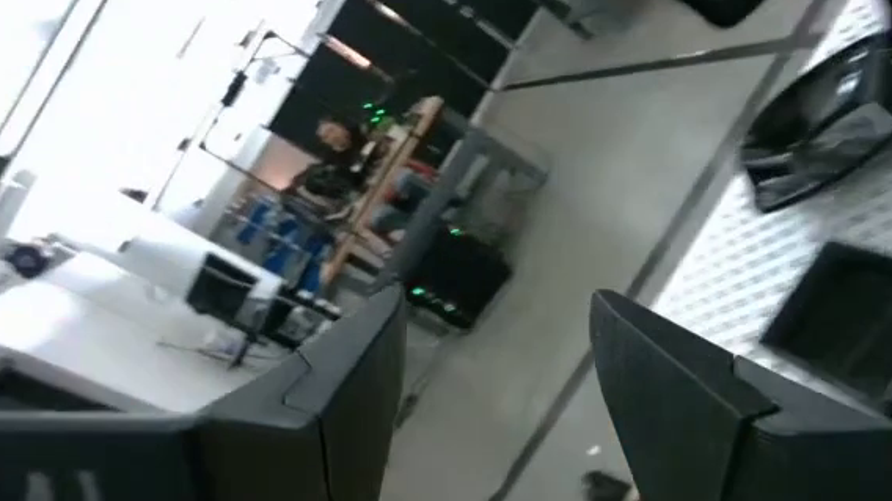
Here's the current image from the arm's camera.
lateral correction for the square black mini plate at (862, 327) (millimetres) = right by 156
axial distance tip to the square black mini plate at (862, 327) (millimetres) = 85
Vertical direction from the gripper's centerline to the square black mini plate at (862, 327) in wrist view = down
